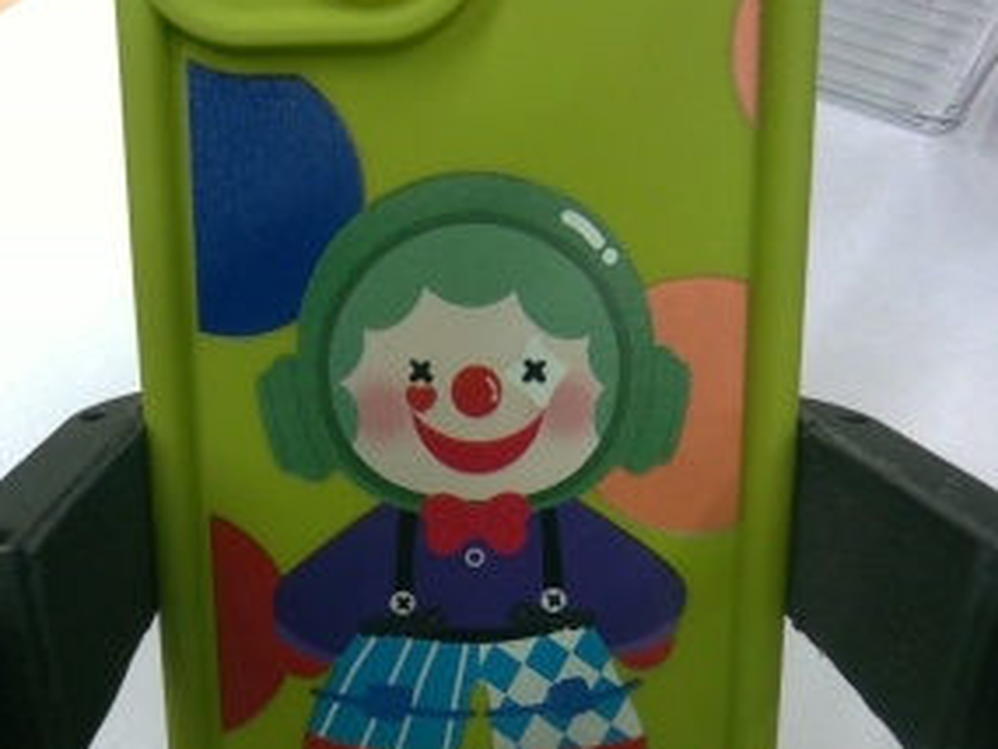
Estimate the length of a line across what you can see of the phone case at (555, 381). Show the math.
Physical size ≈ 6.9 cm
Edges: (145, 381), (796, 381)
Size in the image = 796 − 145 = 651 px
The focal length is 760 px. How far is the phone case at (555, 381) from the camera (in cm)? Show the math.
Distance from the camera = focal length × physical size / size in the image = 760 × 6.9 / 651 = 8.1 cm
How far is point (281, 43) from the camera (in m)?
0.073
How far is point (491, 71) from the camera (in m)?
0.074
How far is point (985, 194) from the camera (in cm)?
23.2
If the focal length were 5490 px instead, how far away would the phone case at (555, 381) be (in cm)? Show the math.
Distance from the camera = focal length × physical size / size in the image = 5490 × 6.9 / 651 = 58.2 cm
